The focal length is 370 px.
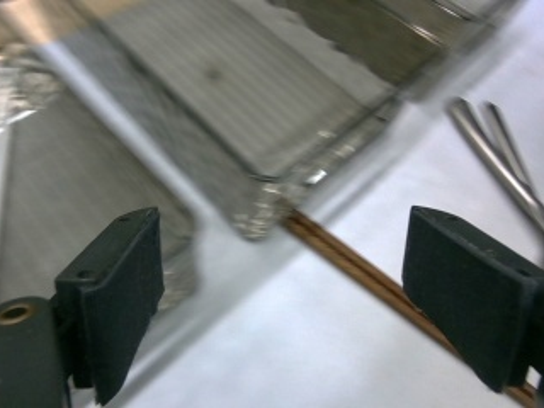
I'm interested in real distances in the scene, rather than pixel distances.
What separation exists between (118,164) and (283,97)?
0.441 ft

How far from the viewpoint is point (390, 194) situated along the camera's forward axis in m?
0.26

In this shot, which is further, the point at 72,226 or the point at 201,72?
the point at 201,72

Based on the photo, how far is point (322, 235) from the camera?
0.24 m

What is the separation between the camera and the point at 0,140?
0.786 feet

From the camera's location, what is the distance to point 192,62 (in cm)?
29.7

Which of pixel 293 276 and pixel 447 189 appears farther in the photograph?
pixel 447 189

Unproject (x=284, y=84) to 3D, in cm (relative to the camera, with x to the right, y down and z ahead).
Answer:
(1.0, -9.7, 29.8)

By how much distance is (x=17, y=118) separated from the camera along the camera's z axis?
0.820 feet

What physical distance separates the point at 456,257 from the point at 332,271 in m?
0.15

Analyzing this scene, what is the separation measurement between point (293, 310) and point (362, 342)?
4.4 centimetres

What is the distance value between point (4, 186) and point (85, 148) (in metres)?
0.05

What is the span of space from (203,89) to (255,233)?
0.433ft

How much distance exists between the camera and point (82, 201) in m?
0.23

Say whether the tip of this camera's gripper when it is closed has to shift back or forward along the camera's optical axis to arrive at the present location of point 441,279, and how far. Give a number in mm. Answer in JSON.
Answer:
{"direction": "back", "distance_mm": 25}

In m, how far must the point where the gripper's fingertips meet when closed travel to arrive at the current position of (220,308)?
0.12

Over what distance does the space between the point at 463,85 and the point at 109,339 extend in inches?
13.71

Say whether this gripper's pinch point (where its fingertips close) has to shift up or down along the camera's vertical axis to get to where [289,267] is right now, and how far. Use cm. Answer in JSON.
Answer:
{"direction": "down", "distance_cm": 3.2}

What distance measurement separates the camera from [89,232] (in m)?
0.22

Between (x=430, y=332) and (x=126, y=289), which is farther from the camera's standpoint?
(x=430, y=332)

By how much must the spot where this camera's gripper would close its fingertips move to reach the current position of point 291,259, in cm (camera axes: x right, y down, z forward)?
(0.8, 2.7, 11.7)

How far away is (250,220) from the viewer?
206mm

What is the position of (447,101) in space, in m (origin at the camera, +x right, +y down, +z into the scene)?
(0.147, -0.086, 0.315)

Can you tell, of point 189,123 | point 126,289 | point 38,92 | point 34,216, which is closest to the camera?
point 126,289

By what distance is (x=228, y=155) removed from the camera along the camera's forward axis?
173 mm

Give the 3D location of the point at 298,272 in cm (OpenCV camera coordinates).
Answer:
(1.6, 4.2, 22.8)

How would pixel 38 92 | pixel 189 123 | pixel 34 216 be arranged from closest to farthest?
pixel 189 123 → pixel 34 216 → pixel 38 92
